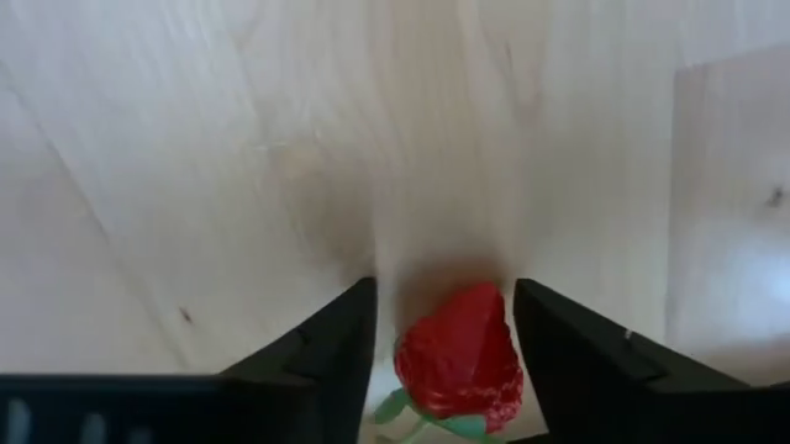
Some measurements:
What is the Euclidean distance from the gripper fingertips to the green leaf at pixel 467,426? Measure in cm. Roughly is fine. 3 cm
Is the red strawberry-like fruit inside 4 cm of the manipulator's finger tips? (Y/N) Y
